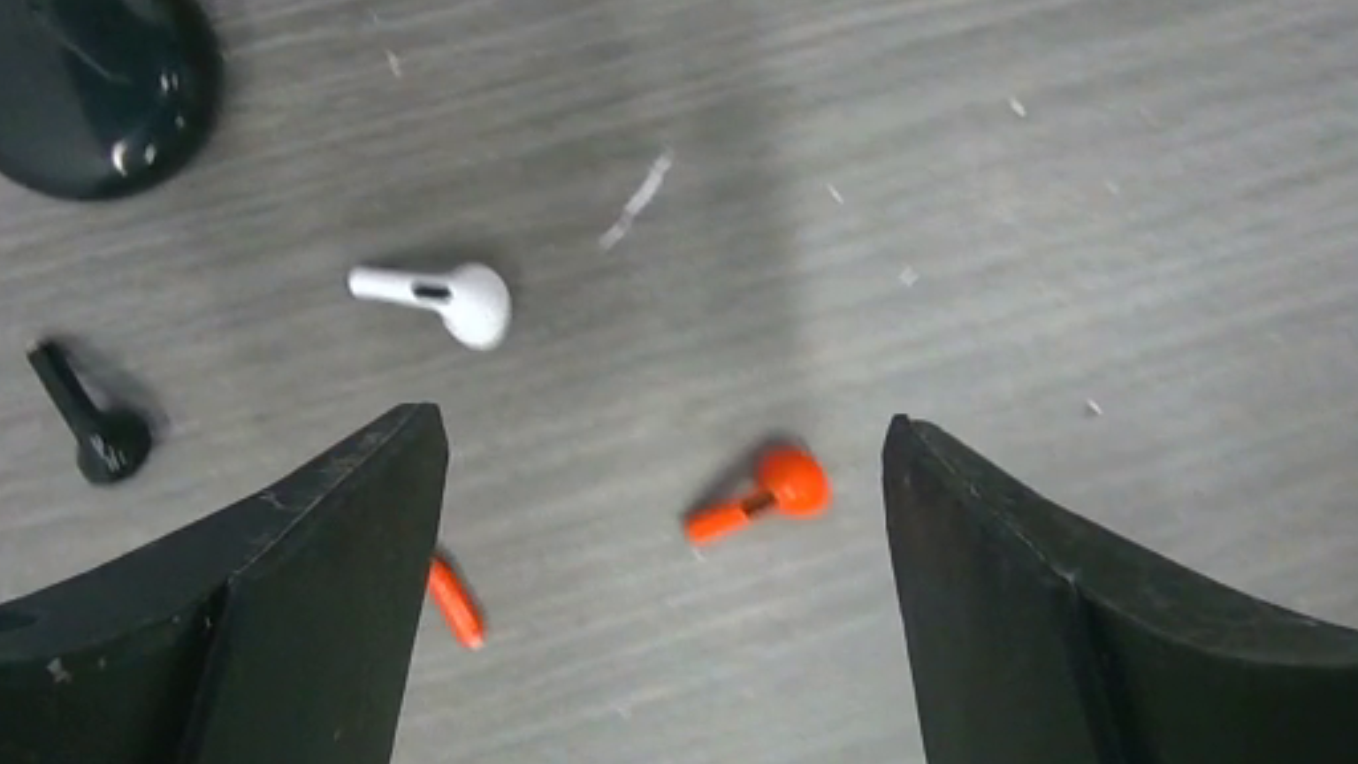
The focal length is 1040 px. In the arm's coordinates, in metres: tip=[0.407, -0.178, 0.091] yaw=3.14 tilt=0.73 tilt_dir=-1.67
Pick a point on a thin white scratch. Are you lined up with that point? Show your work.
Thin white scratch: at (648, 189)
Spot straight below the gripper: (631, 337)
Gap right in the image ≈ 0.003 m
Gap up in the image ≈ 0.031 m
Image right, in the arm's axes = (cos(yaw), sin(yaw)) = (cos(3.14), sin(3.14)) = (-1.000, 0.002)
Image up, in the arm's axes = (-sin(yaw), cos(yaw)) = (-0.002, -1.000)
Move = gap right * image right + gap up * image up = 0.003 * (-1.000, 0.002) + 0.031 * (-0.002, -1.000) = (-0.003, -0.031) m
Target = tip + move = (0.407, -0.178) + (-0.003, -0.031) = (0.404, -0.209) m
Distance to move = sqrt((-0.003)^2 + (-0.031)^2) = 0.031 m
Lined up (within 0.02 m)? 0.031 >= 0.02, so no
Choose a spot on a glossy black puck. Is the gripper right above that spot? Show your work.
Glossy black puck: at (75, 57)
Spot straight below the gripper: (631, 337)
Gap right in the image ≈ -0.100 m
Gap up in the image ≈ 0.055 m
Image right, in the arm's axes = (cos(yaw), sin(yaw)) = (cos(3.14), sin(3.14)) = (-1.000, 0.002)
Image up, in the arm's axes = (-sin(yaw), cos(yaw)) = (-0.002, -1.000)
Move = gap right * image right + gap up * image up = -0.100 * (-1.000, 0.002) + 0.055 * (-0.002, -1.000) = (0.100, -0.055) m
Target = tip + move = (0.407, -0.178) + (0.100, -0.055) = (0.507, -0.233) m
Distance to move = sqrt(0.100^2 + (-0.055)^2) = 0.114 m
Lined up (within 0.02 m)? 0.114 >= 0.02, so no
